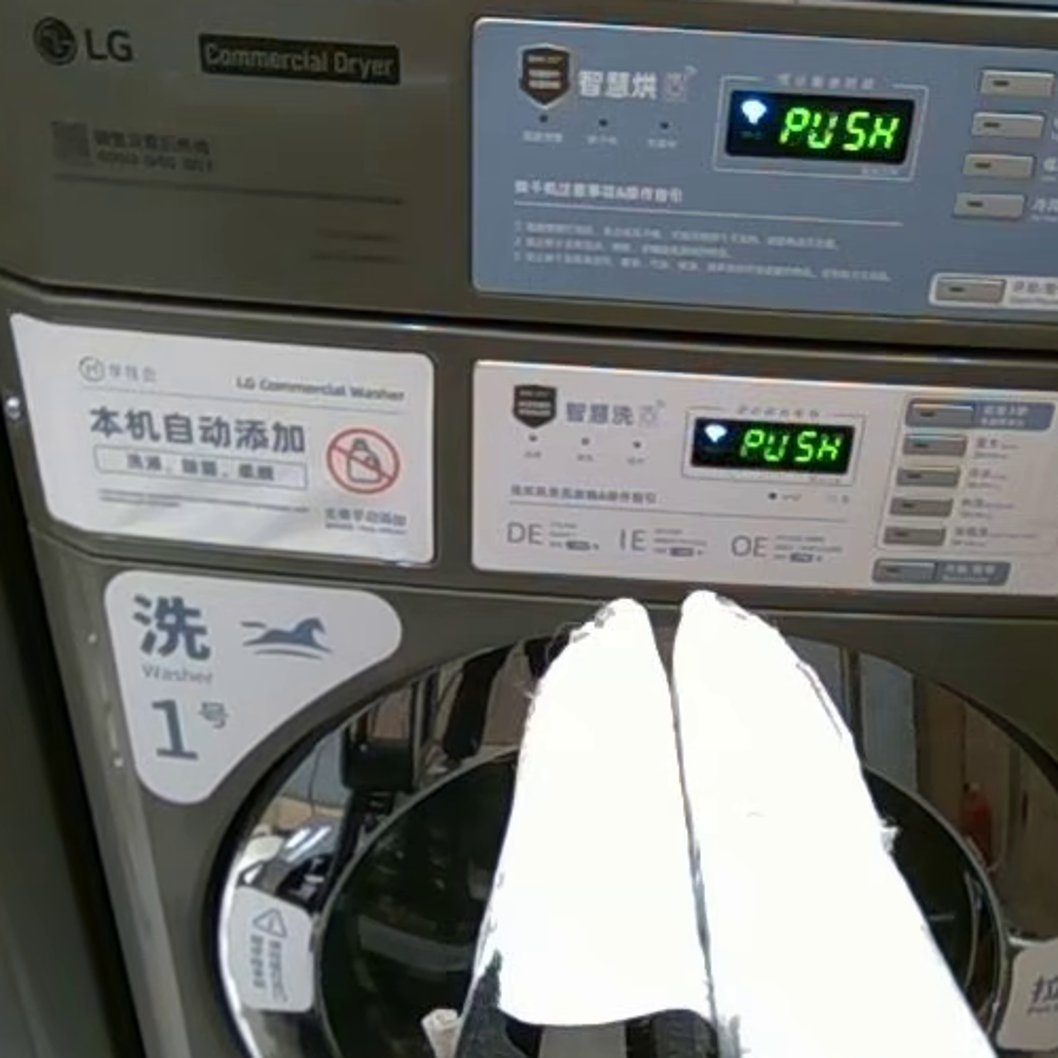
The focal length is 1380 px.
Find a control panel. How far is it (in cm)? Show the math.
Location: (843, 151)
Endpoints: (837, 311), (852, 41)
Size in pixels = √((852 − 837)² + (311 − 41)²) = 270 px
Real size ≈ 10.1 cm
Depth = focal length × real size ÷ size in pixels = 1380 × 10.1 ÷ 270 = 51.6 cm
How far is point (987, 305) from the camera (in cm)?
55.9
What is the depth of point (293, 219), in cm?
55.1
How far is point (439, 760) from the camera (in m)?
0.73
